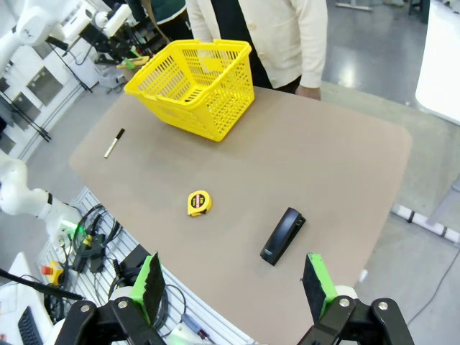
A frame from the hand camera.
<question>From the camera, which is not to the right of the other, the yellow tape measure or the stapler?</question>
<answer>the yellow tape measure</answer>
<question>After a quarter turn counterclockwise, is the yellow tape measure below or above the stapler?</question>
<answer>below</answer>
